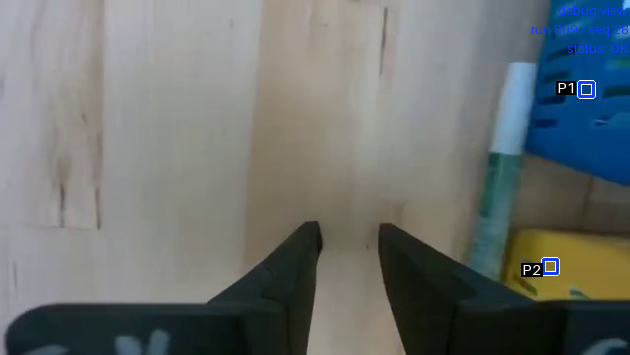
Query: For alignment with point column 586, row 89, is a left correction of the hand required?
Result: nope
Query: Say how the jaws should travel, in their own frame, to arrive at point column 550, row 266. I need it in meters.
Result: 0.062 m to the right, then 0.004 m down, then 0.013 m back
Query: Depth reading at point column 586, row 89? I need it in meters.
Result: ~0.091 m
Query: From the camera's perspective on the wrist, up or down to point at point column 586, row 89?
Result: up
